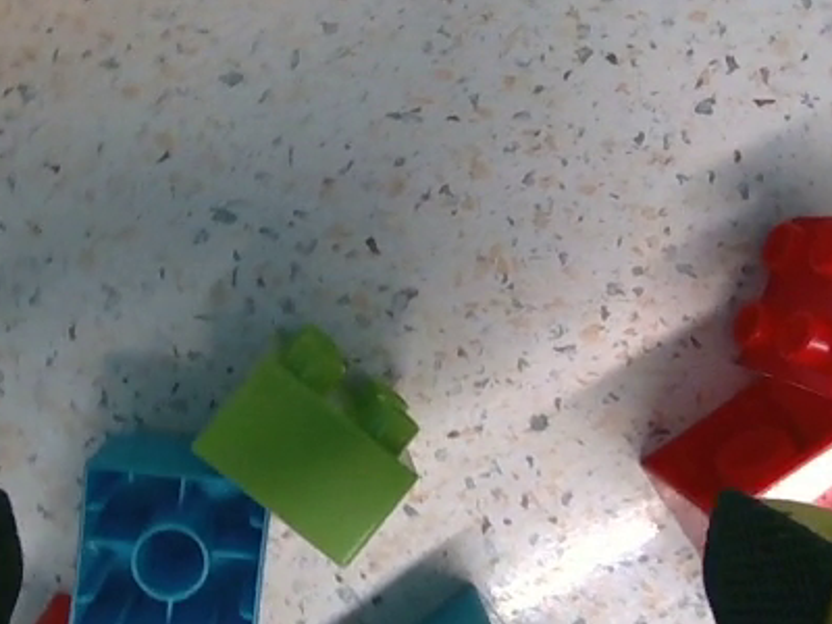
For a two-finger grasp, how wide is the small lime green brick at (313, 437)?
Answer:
Just about 3.1 cm.
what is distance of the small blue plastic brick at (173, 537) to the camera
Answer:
Maybe 14.1 cm.
